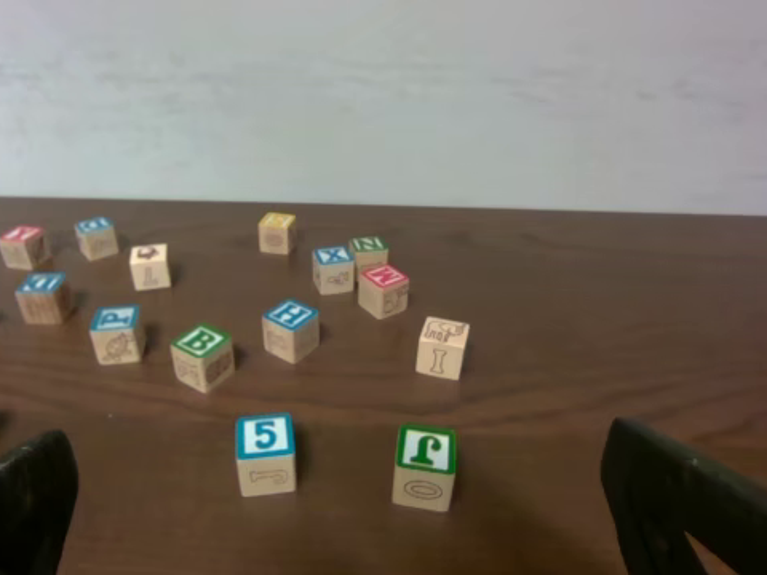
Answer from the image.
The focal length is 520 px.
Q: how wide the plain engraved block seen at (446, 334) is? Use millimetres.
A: 30 millimetres
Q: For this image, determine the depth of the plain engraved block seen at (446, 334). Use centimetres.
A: 35.0 centimetres
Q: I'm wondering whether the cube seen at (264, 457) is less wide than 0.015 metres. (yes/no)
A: No
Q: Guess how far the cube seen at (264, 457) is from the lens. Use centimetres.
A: 26.3 centimetres
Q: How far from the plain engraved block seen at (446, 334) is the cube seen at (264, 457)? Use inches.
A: 6.0 inches
